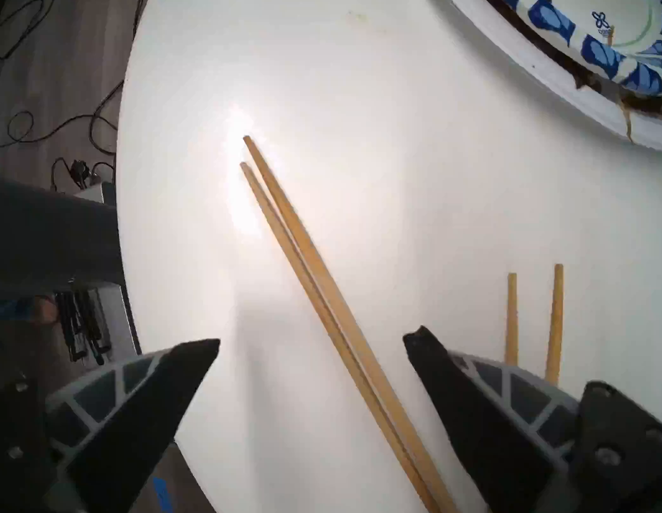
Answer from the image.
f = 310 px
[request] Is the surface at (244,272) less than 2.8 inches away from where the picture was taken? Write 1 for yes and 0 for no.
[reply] 0
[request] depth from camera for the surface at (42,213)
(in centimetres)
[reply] about 22 centimetres
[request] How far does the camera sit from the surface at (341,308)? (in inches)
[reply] about 6 inches
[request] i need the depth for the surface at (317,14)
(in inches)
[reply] about 6 inches
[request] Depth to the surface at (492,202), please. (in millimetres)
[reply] about 143 millimetres
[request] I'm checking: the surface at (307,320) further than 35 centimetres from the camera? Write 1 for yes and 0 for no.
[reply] 0
